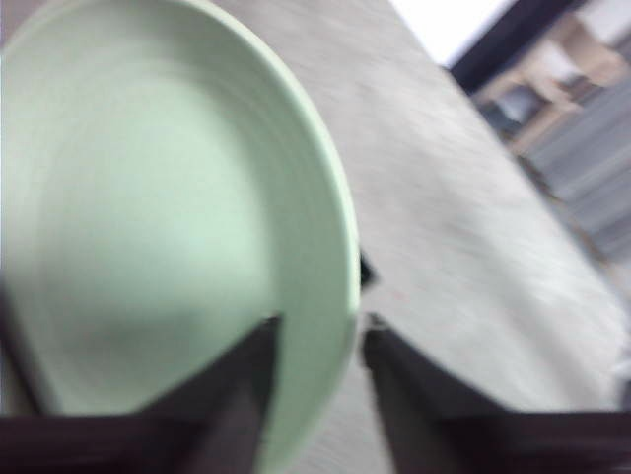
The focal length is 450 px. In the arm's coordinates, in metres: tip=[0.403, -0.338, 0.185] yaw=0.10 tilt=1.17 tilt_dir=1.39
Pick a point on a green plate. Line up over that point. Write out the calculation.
Green plate: pixel (178, 209)
Where the gripper would land: (151, 467)
Offset right in the picture: about -0.044 m, ignoring height (the point only appears right of the landing spot because of the viewpoint)
Offset up in the picture: about 0.056 m
Picture right, in the arm's axes = (cos(yaw), sin(yaw)) = (cos(0.10), sin(0.10)) = (0.995, 0.100)
Picture up, in the arm's axes = (-sin(yaw), cos(yaw)) = (-0.100, 0.995)
Move = offset right * picture right + offset up * picture up = -0.044 * (0.995, 0.100) + 0.056 * (-0.100, 0.995) = (-0.049, 0.051) m
New position = tip + move = (0.403, -0.338) + (-0.049, 0.051) = (0.354, -0.287) m
Distance to move = sqrt((-0.049)^2 + 0.051^2) = 0.071 m
Lined up to begin with (within 0.02 m)? 0.071 >= 0.02, so no
